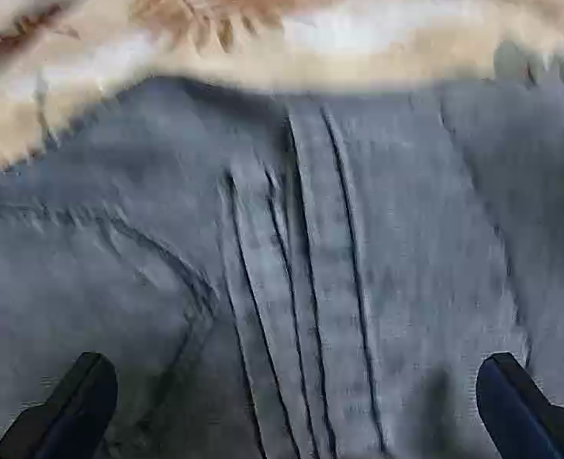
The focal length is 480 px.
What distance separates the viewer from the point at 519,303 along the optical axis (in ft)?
0.486

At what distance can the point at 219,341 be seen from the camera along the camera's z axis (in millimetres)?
148

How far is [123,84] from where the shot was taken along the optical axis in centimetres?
25.2

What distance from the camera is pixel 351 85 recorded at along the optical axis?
9.38 inches

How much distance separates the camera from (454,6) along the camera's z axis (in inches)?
10.67

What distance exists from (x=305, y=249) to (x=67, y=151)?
0.398 ft

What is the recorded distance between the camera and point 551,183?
0.174m

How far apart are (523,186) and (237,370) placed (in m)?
0.129

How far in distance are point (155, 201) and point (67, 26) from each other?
0.217 m

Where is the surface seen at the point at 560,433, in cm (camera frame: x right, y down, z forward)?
(5.2, 3.9, 7.2)

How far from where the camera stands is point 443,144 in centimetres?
18.6

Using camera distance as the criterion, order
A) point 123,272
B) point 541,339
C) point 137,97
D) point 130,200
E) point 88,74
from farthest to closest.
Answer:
point 88,74
point 137,97
point 130,200
point 123,272
point 541,339

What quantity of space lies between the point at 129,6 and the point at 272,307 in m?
0.272

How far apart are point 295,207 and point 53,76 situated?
198 mm

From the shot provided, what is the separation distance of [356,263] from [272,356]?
0.042 metres

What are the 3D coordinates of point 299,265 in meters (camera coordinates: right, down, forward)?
(0.006, 0.012, 0.162)

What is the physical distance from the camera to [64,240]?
0.168 metres

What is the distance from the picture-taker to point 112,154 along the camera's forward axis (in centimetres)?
20.2

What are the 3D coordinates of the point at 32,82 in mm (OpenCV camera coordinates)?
(-162, -94, 266)

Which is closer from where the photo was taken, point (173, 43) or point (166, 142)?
point (166, 142)

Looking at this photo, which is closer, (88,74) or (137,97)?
(137,97)

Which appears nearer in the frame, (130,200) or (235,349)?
(235,349)

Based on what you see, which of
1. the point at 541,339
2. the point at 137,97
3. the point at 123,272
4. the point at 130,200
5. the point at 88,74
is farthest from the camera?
the point at 88,74
